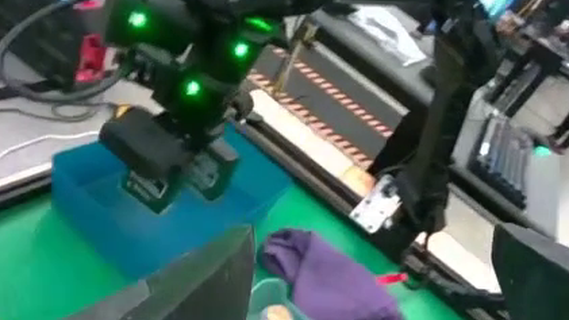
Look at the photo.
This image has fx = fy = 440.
Between point column 64, row 80 and point column 514, row 95, how much farther out is the latter?
(a) 56 centimetres
(b) 166 centimetres
(c) 96 centimetres
(d) 286 centimetres
Answer:
b
i need the depth for point column 360, row 214
(a) 73 centimetres
(b) 150 centimetres
(c) 36 centimetres
Answer:
a
Checking: how far is point column 316, row 222 from my camera right now?
(a) 36 centimetres
(b) 70 centimetres
Answer:
b
What distance is point column 22, row 131 from the camera at?
(a) 178 centimetres
(b) 261 centimetres
Answer:
a
closest to cam between point column 185, row 243 and point column 256, row 193?
(a) point column 256, row 193
(b) point column 185, row 243
Answer:
b
